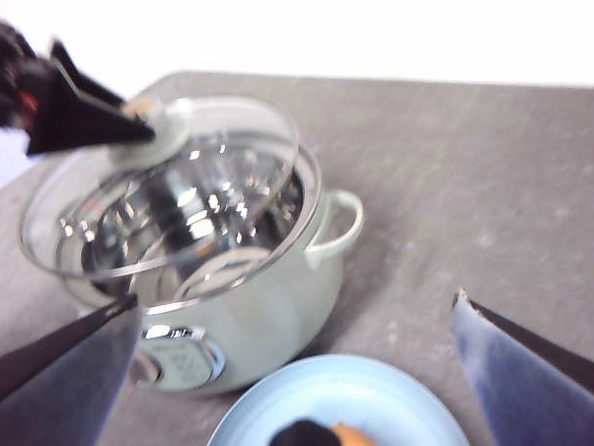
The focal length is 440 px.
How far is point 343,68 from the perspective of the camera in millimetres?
809

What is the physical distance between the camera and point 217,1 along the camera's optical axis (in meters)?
0.844

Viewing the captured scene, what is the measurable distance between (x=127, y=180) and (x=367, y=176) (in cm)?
29.9

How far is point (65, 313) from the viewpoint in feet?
1.678

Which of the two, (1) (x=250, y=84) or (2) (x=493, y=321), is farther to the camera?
(1) (x=250, y=84)

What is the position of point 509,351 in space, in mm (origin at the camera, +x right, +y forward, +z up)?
(48, 100, -29)

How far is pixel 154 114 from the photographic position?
40.9 cm

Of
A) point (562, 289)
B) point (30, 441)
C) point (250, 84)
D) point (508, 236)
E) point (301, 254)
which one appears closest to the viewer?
point (30, 441)

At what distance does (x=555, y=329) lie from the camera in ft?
1.238

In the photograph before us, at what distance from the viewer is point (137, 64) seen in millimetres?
1006

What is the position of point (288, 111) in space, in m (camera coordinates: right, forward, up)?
(-0.014, 0.761, 0.191)

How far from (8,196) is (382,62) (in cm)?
66.5

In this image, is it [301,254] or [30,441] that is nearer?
[30,441]

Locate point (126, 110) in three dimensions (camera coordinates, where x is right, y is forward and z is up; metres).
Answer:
(-0.148, 0.388, 0.098)

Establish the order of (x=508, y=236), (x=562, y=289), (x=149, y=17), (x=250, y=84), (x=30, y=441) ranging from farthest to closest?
(x=149, y=17) > (x=250, y=84) > (x=508, y=236) > (x=562, y=289) > (x=30, y=441)

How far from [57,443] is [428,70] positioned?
0.754 m

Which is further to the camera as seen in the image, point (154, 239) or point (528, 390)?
point (154, 239)

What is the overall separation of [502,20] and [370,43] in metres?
0.208

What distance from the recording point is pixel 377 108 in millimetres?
706

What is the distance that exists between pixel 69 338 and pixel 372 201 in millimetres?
475

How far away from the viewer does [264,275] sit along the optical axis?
1.051 feet

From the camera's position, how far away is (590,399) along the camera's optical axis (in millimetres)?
79

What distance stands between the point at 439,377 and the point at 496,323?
28.7 cm
